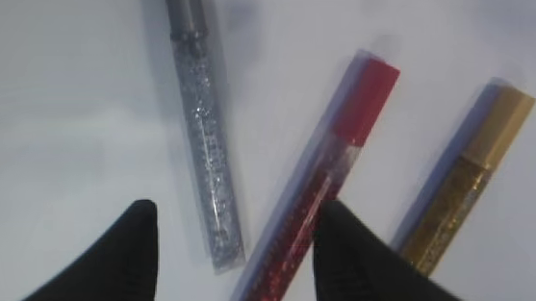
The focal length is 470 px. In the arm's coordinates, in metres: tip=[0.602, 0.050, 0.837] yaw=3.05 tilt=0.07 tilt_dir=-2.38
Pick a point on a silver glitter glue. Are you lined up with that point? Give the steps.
Silver glitter glue: at (200, 109)
Going straight down, the gripper lands at: (228, 136)
Offset right in the picture ≈ -0.010 m
Offset up in the picture ≈ 0.012 m
Picture right, in the arm's axes = (cos(yaw), sin(yaw)) = (cos(3.05), sin(3.05)) = (-0.996, 0.091)
Picture up, in the arm's axes = (-sin(yaw), cos(yaw)) = (-0.091, -0.996)
Move = offset right × picture right + offset up × picture up = -0.010 × (-0.996, 0.091) + 0.012 × (-0.091, -0.996) = (0.009, -0.013) m
Target = tip + move = (0.602, 0.050) + (0.009, -0.013) = (0.611, 0.037) m
Distance to move = √(0.009² + (-0.013)²) = 0.016 m
Lined up (within 0.02 m)? 0.016 < 0.02, so yes
